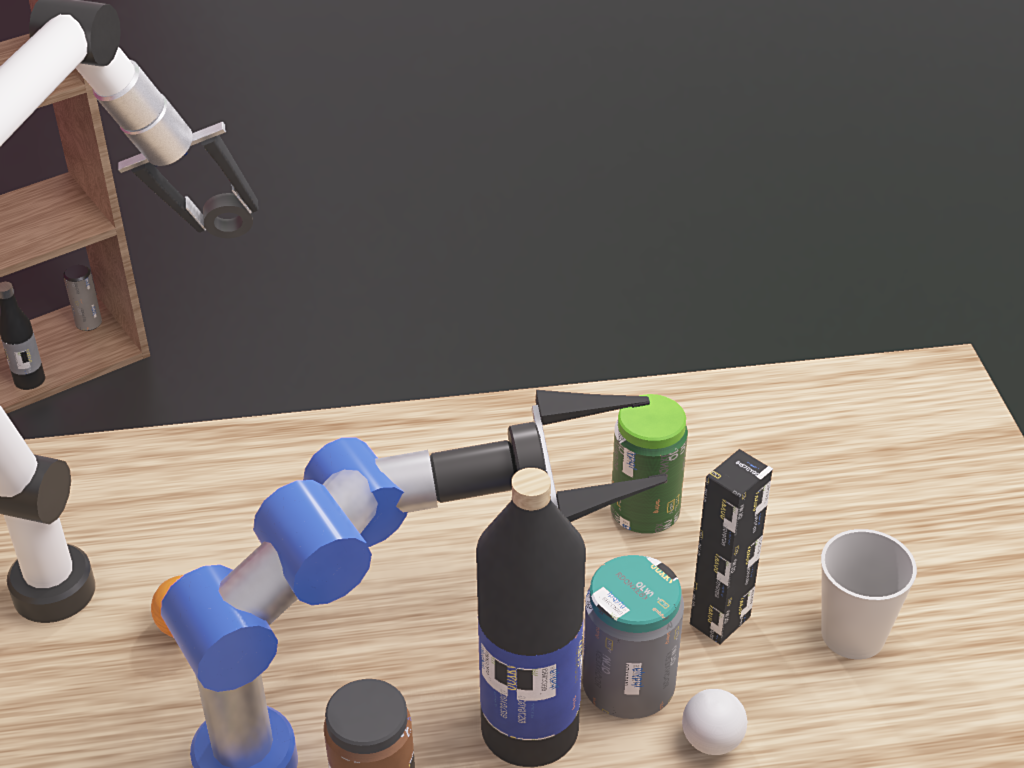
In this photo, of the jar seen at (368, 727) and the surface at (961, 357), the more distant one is the surface at (961, 357).
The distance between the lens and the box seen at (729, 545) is 5 ft.
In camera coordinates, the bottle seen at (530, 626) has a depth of 4 ft.
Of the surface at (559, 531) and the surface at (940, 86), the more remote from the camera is the surface at (940, 86).
